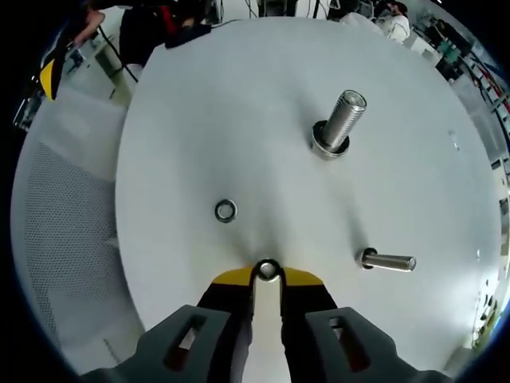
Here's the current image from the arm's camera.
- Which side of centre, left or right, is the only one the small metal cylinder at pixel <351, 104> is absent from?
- Left
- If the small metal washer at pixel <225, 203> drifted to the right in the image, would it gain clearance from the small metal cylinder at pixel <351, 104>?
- No
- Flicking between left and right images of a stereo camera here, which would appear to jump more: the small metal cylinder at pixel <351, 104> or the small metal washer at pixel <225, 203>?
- The small metal cylinder
